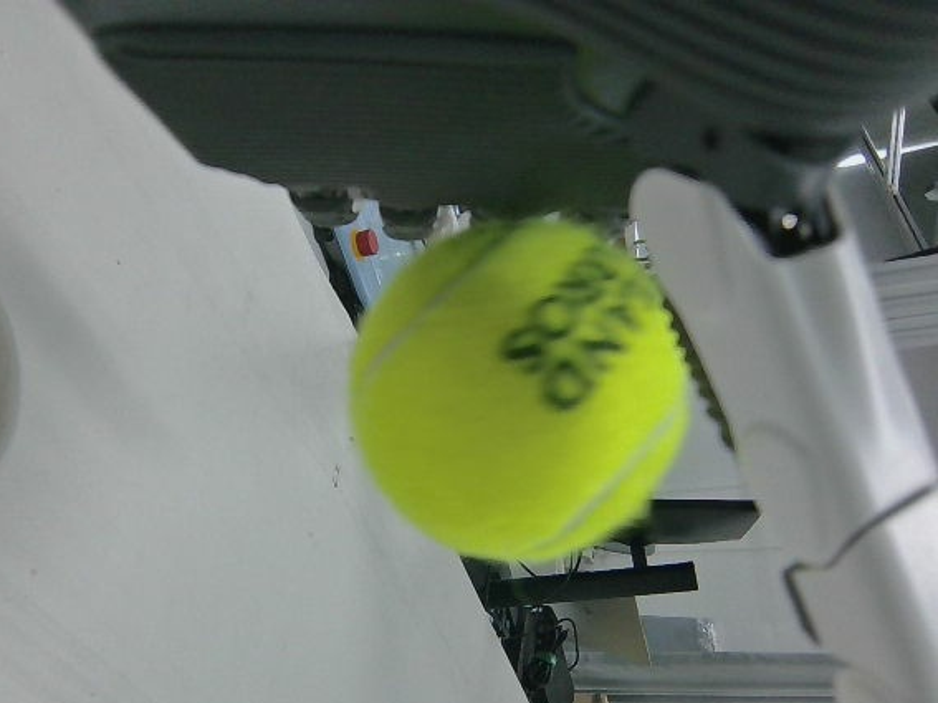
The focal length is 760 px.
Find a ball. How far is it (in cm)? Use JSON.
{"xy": [521, 387], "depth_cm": 16.4}
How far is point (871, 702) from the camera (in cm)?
15.9
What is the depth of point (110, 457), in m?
0.382
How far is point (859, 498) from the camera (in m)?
0.131
